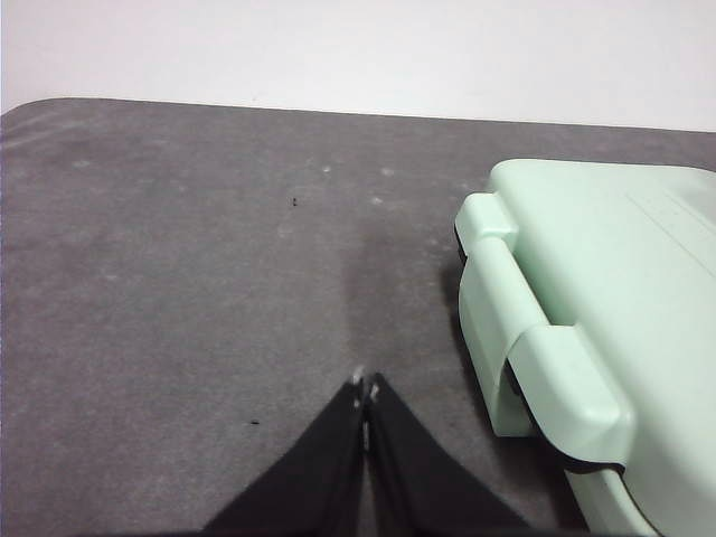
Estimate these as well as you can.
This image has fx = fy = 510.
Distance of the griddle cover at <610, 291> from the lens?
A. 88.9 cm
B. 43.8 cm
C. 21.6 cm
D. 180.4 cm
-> C
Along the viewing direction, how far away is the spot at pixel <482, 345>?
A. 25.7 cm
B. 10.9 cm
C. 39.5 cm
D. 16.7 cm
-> A
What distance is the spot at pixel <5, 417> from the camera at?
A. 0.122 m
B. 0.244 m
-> B
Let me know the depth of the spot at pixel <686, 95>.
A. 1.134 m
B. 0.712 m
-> B
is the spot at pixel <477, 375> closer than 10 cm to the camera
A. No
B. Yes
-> A
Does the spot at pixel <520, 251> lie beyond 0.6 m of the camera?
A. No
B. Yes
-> A
